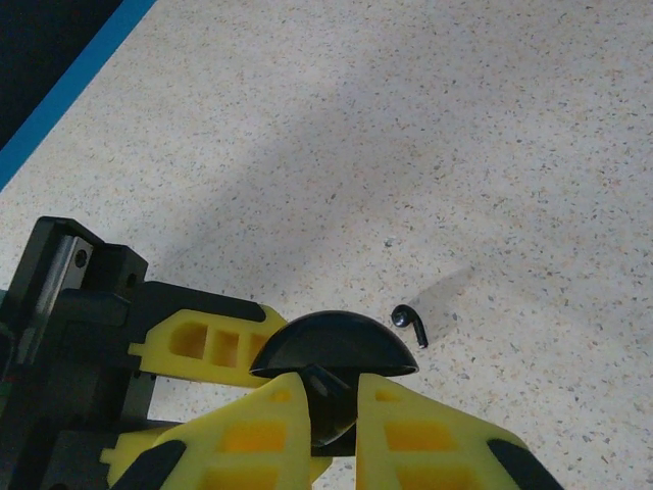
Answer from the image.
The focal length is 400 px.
- Locate the blue strip with one point.
- <71, 86>
- Report the depth value at the black earbud. Measure in inches.
- roughly 10.6 inches
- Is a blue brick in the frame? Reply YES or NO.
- NO
